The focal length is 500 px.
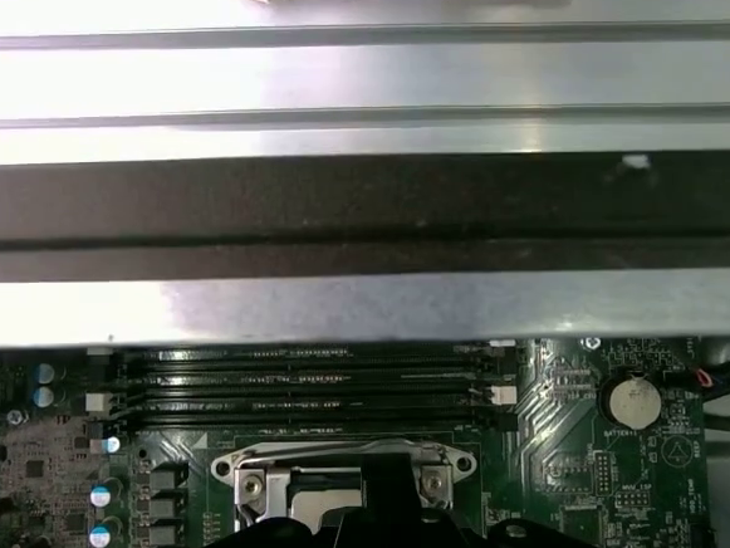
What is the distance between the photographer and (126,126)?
229 millimetres

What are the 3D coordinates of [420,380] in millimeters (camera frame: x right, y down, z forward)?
(21, 41, 193)

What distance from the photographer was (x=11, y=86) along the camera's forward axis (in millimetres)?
229

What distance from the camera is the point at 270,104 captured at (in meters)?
0.230

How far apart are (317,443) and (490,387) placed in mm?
69

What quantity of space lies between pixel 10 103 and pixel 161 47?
74mm

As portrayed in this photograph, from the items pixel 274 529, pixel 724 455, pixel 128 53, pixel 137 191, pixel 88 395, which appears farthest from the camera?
pixel 128 53

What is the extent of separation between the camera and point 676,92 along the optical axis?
23.1 cm

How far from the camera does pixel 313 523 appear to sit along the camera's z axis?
7.10 inches

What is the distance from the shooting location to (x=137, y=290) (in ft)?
0.160

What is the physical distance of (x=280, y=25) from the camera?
9.15 inches

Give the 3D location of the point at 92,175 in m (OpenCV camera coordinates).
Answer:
(-0.027, -0.010, 0.049)

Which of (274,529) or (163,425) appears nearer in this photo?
(274,529)

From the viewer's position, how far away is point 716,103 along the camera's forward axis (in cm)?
23.0

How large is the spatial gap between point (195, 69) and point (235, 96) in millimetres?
23

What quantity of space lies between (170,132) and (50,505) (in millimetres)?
165

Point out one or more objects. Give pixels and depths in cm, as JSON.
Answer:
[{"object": "coin battery", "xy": [631, 400], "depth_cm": 19.0}]

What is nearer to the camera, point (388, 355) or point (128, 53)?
point (388, 355)
